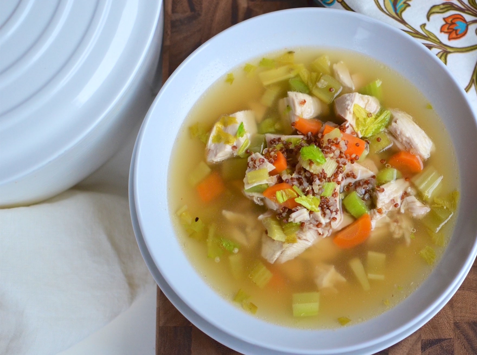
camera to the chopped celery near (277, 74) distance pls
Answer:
Approx. 12.9 in
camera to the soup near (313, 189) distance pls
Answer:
Approx. 11.4 in
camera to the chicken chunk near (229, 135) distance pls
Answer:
Approx. 12.4 in
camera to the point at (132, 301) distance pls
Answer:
Approx. 12.7 in
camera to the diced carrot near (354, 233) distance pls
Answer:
Approx. 12.0 in
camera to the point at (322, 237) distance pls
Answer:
Approx. 11.9 in
